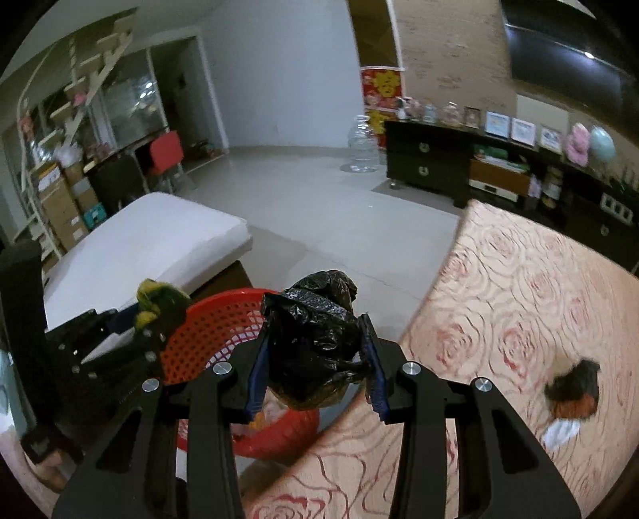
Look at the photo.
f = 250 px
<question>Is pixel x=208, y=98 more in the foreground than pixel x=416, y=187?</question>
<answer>no</answer>
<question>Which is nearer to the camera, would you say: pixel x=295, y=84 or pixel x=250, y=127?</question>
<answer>pixel x=295, y=84</answer>
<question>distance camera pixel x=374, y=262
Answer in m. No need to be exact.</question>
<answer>1.0 meters</answer>
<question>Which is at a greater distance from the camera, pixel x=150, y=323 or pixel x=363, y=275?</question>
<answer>pixel x=363, y=275</answer>
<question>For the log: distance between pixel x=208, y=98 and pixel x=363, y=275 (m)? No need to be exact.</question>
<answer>3.6 meters</answer>
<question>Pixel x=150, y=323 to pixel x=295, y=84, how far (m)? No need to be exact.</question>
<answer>2.5 meters</answer>
